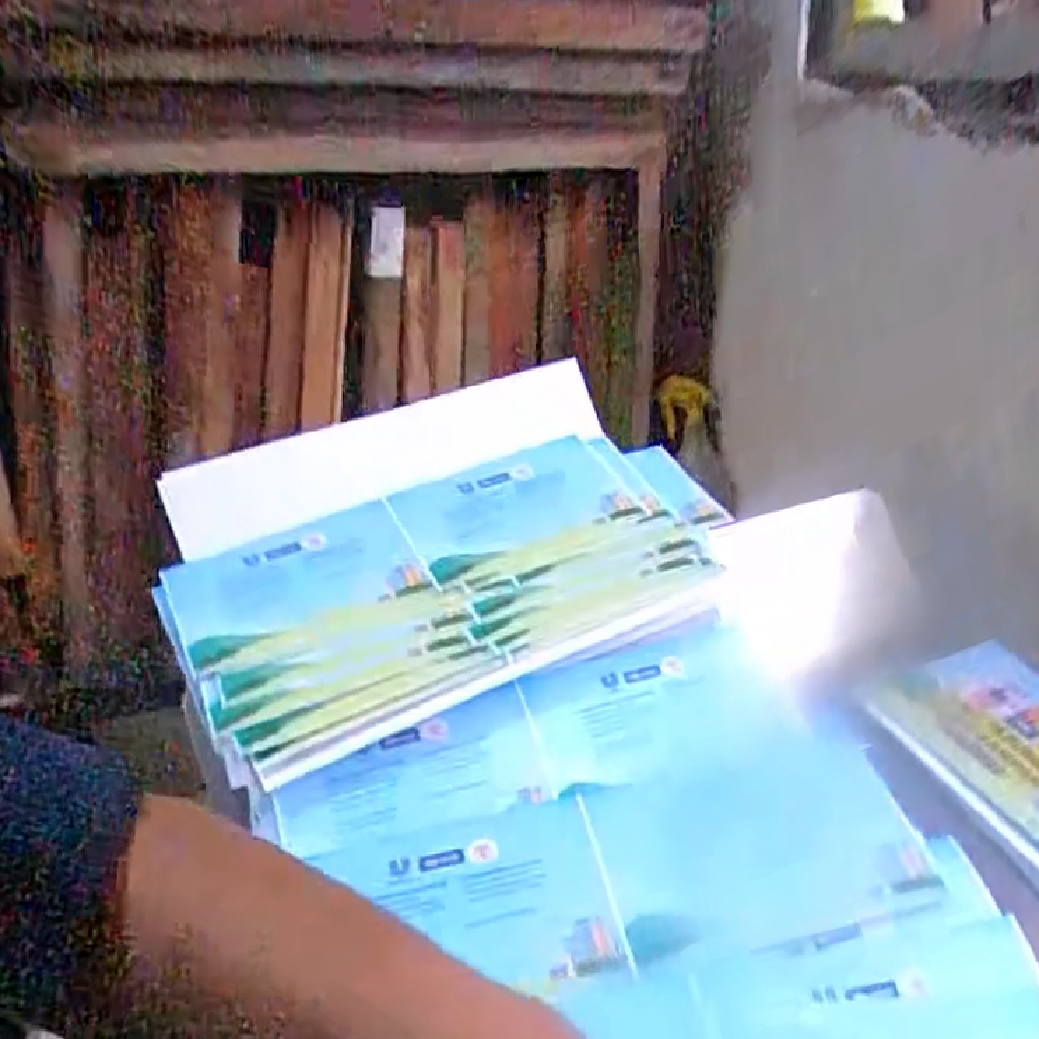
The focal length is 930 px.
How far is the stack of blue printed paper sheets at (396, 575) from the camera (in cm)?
63.2
